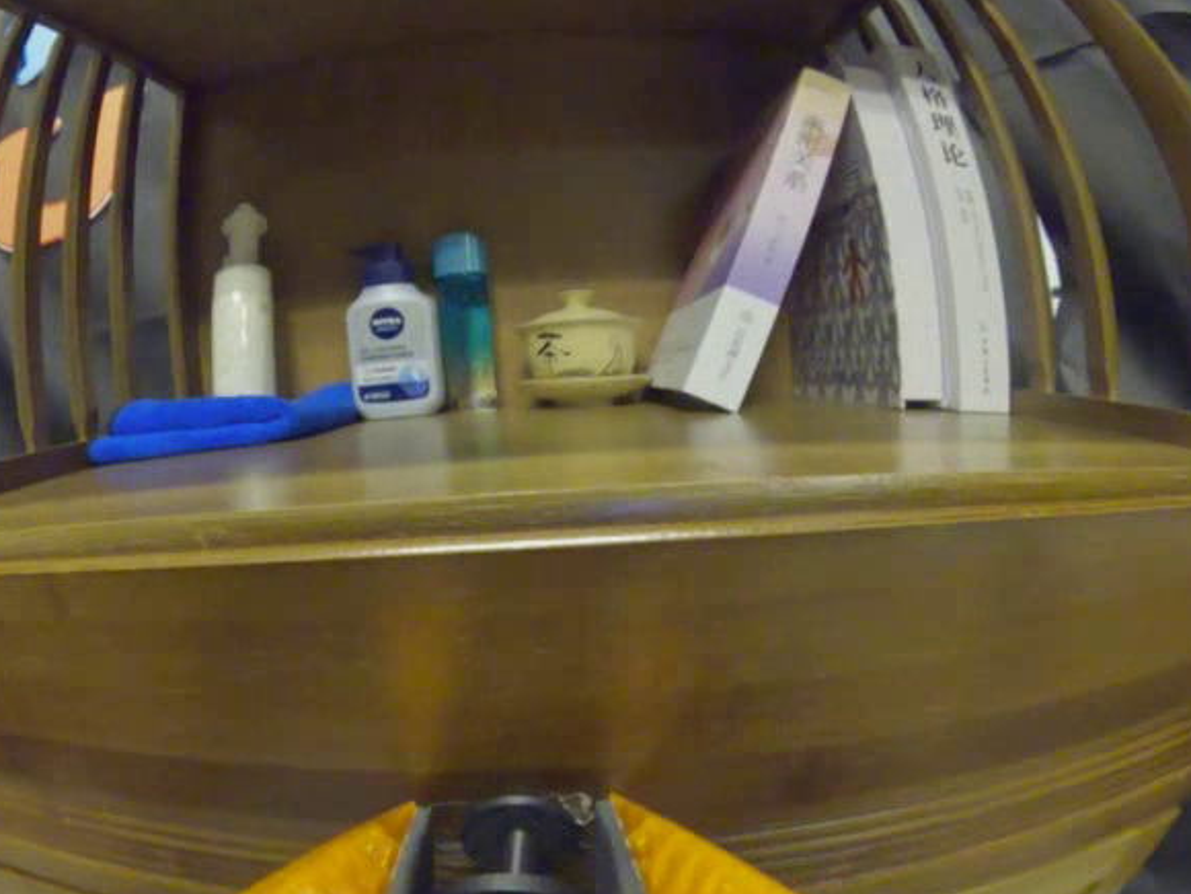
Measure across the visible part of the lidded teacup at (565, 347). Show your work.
Real size ≈ 7.0 cm
Edges: (524, 350), (639, 343)
Size in pixels = √((639 - 524)² + (350 - 343)²) = 115 px
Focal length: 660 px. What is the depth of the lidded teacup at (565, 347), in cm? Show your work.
Distance = focal length · real size / size in pixels = 660 · 7.0 / 115 = 40.2 cm
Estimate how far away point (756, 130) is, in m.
0.317
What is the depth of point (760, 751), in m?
0.131
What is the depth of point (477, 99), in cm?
38.9
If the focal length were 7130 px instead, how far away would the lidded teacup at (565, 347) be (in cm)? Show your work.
Distance = focal length · real size / size in pixels = 7130 · 7.0 / 115 = 434.0 cm
